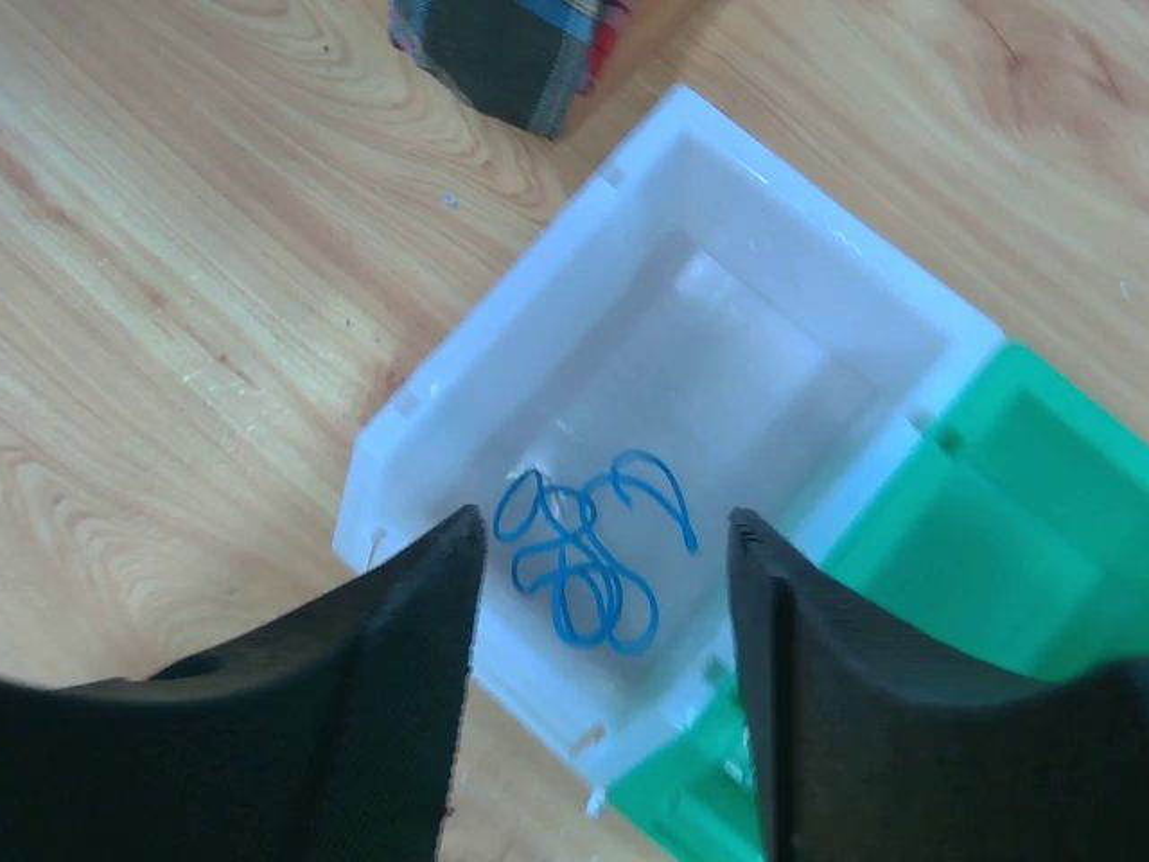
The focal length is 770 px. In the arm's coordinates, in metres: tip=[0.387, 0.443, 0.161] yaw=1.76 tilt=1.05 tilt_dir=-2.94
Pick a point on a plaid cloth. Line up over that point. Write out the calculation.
Plaid cloth: at (516, 52)
Going straight down, the gripper lands at: (629, 549)
Offset right in the image ≈ -0.034 m
Offset up in the image ≈ 0.148 m
Image right, in the arm's axes = (cos(yaw), sin(yaw)) = (cos(1.76), sin(1.76)) = (-0.188, 0.982)
Image up, in the arm's axes = (-sin(yaw), cos(yaw)) = (-0.982, -0.188)
Move = offset right × image right + offset up × image up = -0.034 × (-0.188, 0.982) + 0.148 × (-0.982, -0.188) = (-0.139, -0.061) m
Target = tip + move = (0.387, 0.443) + (-0.139, -0.061) = (0.248, 0.382) m
Distance to move = √((-0.139)² + (-0.061)²) = 0.152 m
Lined up before the move (within 0.02 m)? 0.152 ≥ 0.02, so no
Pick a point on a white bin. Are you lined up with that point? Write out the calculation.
White bin: at (711, 331)
Going straight down, the gripper lands at: (629, 549)
Offset right in the image ≈ 0.031 m
Offset up in the image ≈ 0.082 m
Image right, in the arm's axes = (cos(yaw), sin(yaw)) = (cos(1.76), sin(1.76)) = (-0.188, 0.982)
Image up, in the arm's axes = (-sin(yaw), cos(yaw)) = (-0.982, -0.188)
Move = offset right × image right + offset up × image up = 0.031 × (-0.188, 0.982) + 0.082 × (-0.982, -0.188) = (-0.086, 0.015) m
Target = tip + move = (0.387, 0.443) + (-0.086, 0.015) = (0.301, 0.458) m
Distance to move = √((-0.086)² + 0.015²) = 0.087 m
Lined up (within 0.02 m)? 0.087 ≥ 0.02, so no
